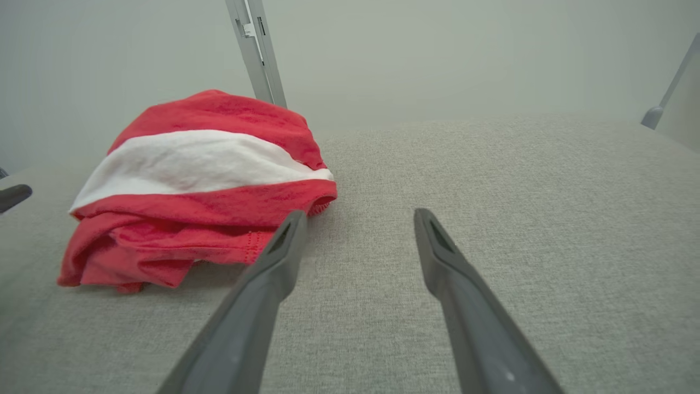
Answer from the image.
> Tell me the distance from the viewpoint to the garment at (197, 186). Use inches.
6
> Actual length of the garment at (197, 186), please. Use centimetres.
17
